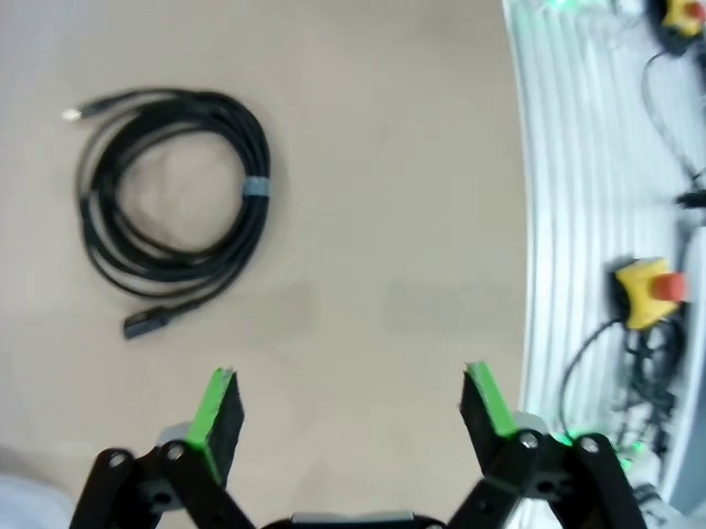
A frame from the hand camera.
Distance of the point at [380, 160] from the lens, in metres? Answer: I'd estimate 0.263 m.
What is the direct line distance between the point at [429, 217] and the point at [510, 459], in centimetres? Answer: Close to 20.3 cm.
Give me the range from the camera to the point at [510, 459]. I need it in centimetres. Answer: Estimated at 8.8 cm.
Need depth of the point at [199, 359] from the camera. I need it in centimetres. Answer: Somewhere near 25.6 cm.
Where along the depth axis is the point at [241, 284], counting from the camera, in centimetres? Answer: Roughly 25.6 cm from the viewpoint.
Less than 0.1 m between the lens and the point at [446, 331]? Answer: No
